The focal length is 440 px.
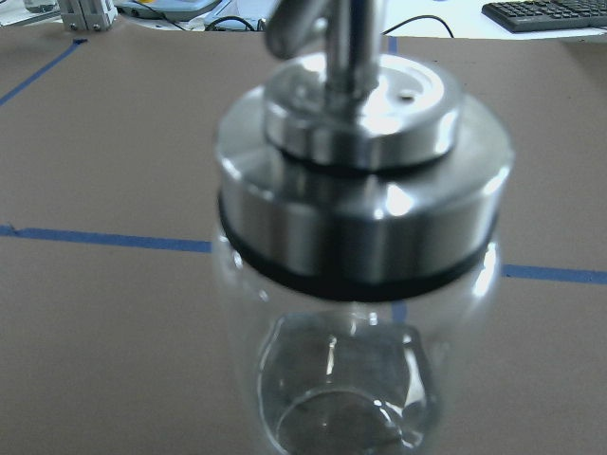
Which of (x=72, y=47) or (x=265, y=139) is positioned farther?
(x=72, y=47)

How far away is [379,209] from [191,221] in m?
0.261

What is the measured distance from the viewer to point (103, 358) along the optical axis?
22.9cm

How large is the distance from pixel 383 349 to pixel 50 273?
0.208m

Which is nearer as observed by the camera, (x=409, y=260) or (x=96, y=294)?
(x=409, y=260)

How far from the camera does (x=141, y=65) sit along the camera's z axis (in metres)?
0.511

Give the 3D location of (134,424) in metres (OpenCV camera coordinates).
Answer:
(-0.079, 0.092, 0.203)

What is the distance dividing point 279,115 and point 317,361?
0.156m

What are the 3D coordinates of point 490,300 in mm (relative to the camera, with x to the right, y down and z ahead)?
(108, 43, 254)

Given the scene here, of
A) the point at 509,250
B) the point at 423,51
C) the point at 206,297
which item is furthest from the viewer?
the point at 423,51

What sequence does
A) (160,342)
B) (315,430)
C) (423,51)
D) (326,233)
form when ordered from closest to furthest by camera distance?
(326,233)
(315,430)
(160,342)
(423,51)

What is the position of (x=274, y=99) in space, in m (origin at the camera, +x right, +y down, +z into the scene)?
(-0.005, -0.021, 0.071)

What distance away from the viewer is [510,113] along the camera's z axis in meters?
0.416

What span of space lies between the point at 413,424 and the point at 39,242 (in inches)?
10.21

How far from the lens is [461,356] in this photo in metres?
0.227

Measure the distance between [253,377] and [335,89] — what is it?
0.180m

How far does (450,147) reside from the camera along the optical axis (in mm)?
72

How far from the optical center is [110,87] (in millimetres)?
470

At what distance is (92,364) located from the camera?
0.743 feet

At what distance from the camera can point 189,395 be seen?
214 millimetres

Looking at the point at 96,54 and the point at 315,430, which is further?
the point at 96,54

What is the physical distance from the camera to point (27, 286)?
26.6cm

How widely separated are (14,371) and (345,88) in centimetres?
23.8
